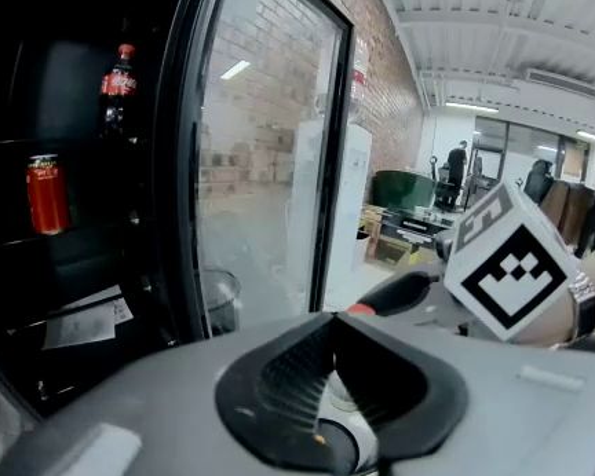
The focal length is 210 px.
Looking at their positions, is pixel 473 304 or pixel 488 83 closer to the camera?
pixel 473 304

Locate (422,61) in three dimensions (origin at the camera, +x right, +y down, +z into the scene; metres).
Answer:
(2.021, -2.965, 2.358)

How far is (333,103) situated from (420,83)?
158.07 inches

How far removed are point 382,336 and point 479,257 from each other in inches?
2.89

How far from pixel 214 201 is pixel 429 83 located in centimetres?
461.7

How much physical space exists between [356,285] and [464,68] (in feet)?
13.430

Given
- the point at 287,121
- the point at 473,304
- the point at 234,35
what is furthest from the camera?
the point at 287,121

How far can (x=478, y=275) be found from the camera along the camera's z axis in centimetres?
9.3

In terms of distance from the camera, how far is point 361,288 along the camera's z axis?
1.124 m

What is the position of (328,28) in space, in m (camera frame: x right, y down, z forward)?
(0.055, -0.480, 0.335)

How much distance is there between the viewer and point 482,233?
99mm

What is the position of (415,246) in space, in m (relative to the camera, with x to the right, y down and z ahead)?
(0.733, 0.069, 1.180)

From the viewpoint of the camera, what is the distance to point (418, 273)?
7.65 inches

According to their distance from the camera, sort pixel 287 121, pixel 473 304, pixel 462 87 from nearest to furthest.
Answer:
pixel 473 304
pixel 287 121
pixel 462 87

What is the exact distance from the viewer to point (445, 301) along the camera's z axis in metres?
0.132

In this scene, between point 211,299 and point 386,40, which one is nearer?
point 211,299

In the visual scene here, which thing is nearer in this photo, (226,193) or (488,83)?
(226,193)

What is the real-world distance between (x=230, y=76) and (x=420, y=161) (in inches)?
183.21

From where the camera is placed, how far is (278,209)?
17.36 inches

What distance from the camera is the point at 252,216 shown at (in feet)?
1.307

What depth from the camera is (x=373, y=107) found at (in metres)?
1.651

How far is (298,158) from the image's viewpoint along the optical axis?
0.431 metres

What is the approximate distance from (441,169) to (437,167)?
0.202 metres
